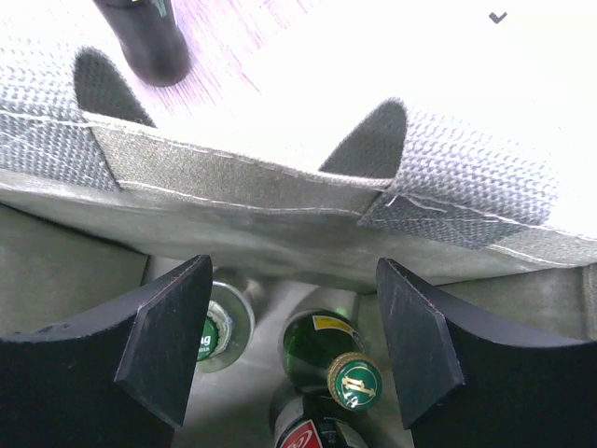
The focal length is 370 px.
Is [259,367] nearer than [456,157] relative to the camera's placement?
No

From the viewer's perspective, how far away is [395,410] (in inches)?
8.77

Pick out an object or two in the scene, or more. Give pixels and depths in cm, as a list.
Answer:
- cola bottle [308,431]: 22.2 cm
- green bottle [340,359]: 19.5 cm

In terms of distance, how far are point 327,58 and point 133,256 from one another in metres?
0.30

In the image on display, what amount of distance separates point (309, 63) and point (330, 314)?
286mm

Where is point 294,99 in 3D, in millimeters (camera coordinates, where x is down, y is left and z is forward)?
(-139, 6, 408)

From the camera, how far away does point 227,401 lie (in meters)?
0.35

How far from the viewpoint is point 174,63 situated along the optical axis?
1.217 feet

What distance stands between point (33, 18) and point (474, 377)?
523 millimetres

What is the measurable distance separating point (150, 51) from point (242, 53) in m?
0.11

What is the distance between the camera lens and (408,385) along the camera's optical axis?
0.11m

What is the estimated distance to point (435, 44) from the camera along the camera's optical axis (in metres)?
0.44

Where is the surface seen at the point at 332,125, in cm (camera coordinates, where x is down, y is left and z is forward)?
(-10.9, -3.6, 40.8)

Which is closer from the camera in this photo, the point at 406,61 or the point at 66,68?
the point at 66,68

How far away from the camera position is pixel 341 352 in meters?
0.23

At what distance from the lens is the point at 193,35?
0.41 metres

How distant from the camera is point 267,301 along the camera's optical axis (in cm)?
36.8
